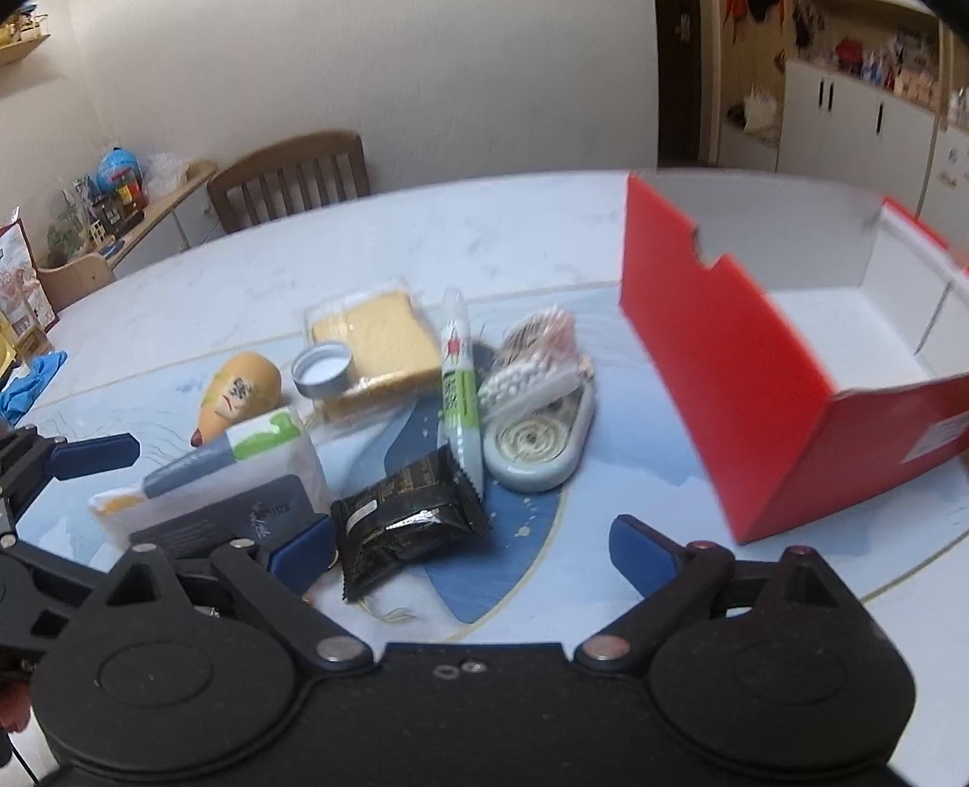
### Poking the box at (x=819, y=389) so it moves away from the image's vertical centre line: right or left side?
left

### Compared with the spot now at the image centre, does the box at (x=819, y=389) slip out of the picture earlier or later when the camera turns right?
later

